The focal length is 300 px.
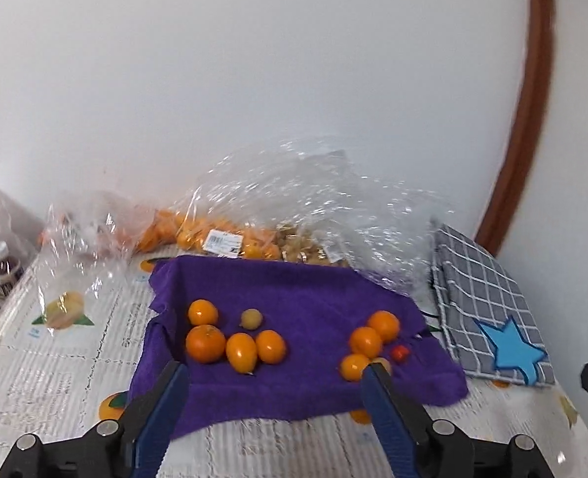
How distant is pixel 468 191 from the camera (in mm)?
661

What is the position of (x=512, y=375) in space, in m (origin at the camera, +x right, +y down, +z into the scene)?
(0.329, 0.182, 0.329)

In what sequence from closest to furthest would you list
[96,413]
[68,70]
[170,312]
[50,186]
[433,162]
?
[96,413], [170,312], [68,70], [50,186], [433,162]

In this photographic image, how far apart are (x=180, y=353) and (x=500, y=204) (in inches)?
30.61

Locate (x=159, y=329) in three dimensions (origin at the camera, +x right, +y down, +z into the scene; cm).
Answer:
(-13.3, 8.6, 26.8)

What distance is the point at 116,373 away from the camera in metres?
0.244

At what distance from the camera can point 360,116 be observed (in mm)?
539

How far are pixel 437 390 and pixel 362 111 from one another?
1.581 ft

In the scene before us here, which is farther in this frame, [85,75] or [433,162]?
[433,162]

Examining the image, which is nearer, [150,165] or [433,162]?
[150,165]

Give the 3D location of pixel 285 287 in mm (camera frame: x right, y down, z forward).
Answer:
(-11, 68, 424)

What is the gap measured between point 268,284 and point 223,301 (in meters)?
0.071

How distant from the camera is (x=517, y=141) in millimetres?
578

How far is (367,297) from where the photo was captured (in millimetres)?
435

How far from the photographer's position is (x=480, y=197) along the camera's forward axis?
26.59 inches

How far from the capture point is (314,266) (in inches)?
17.21

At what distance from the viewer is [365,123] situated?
547 millimetres

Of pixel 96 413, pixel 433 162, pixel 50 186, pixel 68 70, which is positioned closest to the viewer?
pixel 96 413

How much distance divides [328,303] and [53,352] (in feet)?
1.184

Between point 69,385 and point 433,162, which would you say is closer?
point 69,385

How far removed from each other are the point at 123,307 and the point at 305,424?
25.7 cm

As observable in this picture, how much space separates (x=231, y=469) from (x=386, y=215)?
416 millimetres

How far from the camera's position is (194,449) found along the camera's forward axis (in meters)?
0.201
